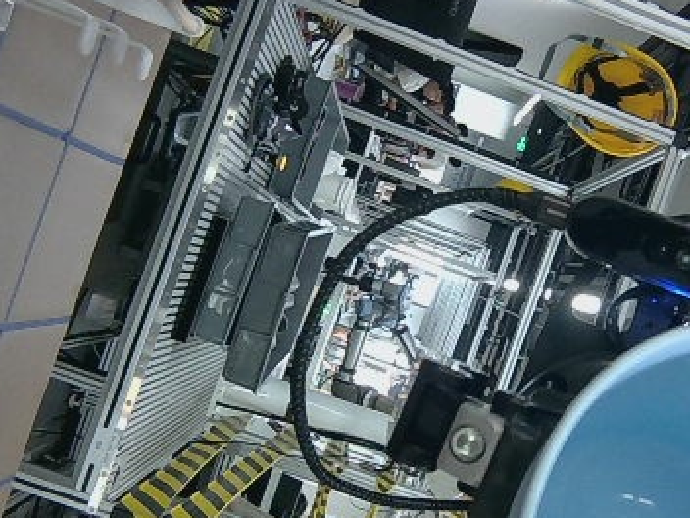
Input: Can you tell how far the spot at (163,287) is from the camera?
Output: around 72.5 inches
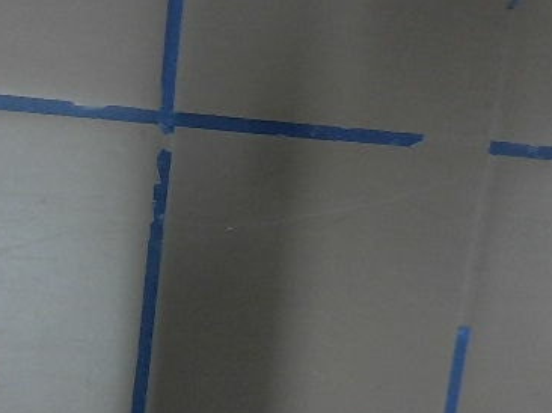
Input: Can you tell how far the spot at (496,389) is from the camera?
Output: around 22.1 inches
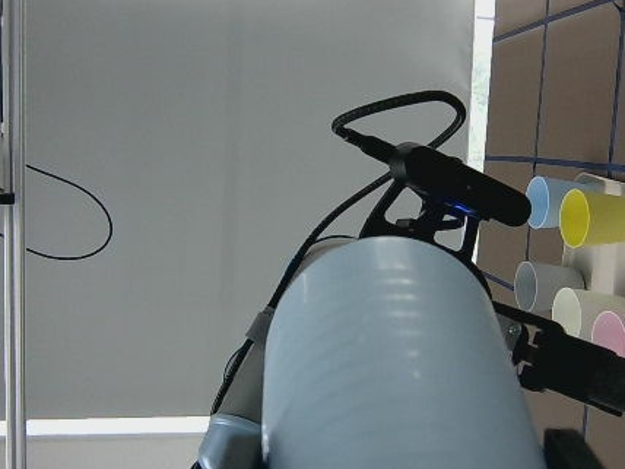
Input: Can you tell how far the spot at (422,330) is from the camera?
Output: around 6.3 inches
